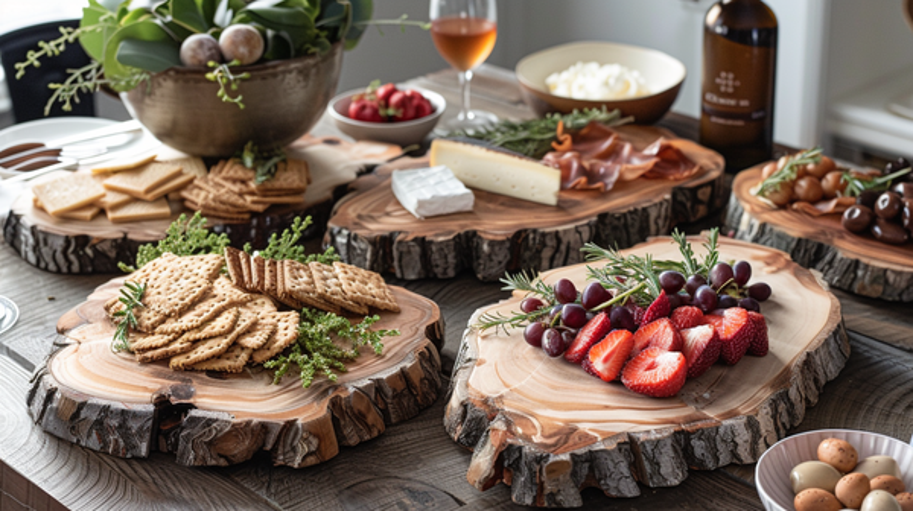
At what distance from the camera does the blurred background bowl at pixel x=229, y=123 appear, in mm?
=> 1316 millimetres.
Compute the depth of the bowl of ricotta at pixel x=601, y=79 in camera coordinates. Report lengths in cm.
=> 146.2 centimetres.
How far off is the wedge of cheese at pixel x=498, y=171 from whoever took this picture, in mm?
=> 1303 millimetres.
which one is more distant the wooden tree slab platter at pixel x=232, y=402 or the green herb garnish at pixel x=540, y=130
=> The green herb garnish.
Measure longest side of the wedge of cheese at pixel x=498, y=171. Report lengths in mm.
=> 124 millimetres.
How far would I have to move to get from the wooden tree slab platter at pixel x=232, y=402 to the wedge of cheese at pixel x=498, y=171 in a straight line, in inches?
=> 15.5 inches.
